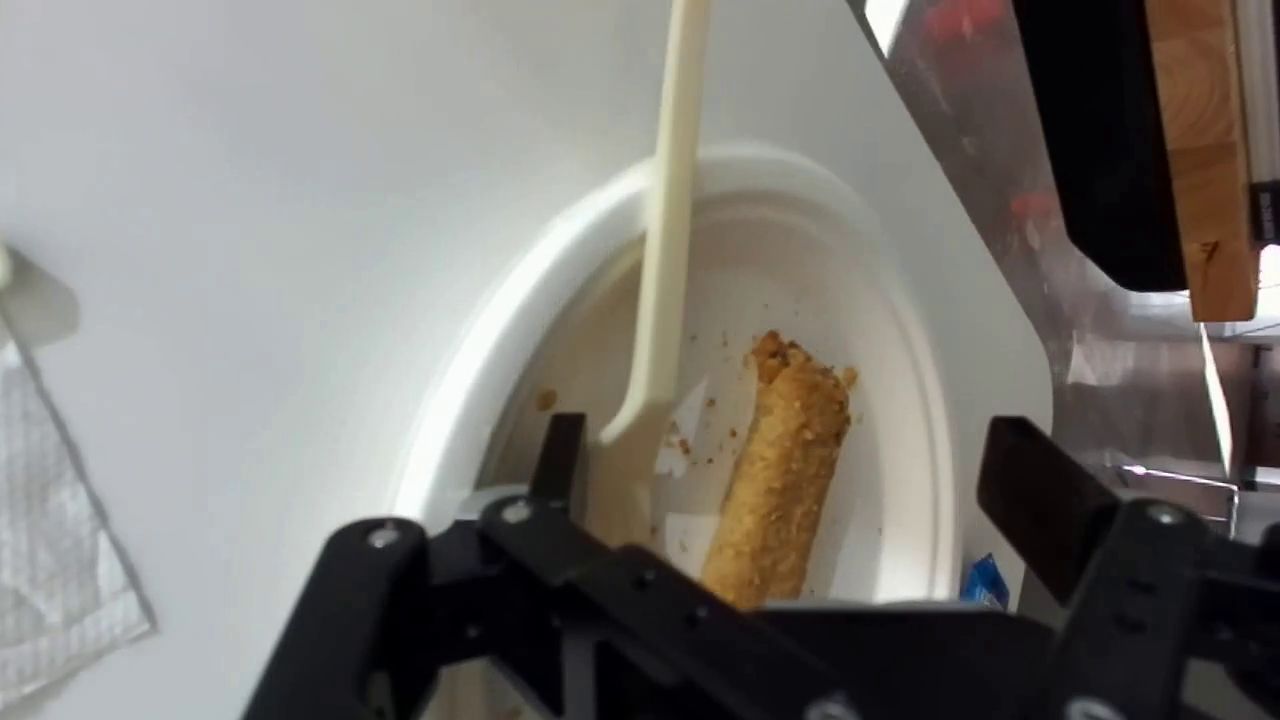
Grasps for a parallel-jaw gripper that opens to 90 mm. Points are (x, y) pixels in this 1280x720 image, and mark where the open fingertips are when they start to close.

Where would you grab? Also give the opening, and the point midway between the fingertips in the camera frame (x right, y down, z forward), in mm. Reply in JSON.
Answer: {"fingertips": [[706, 447], [830, 496]], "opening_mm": 62, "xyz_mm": [37, 32, 209]}

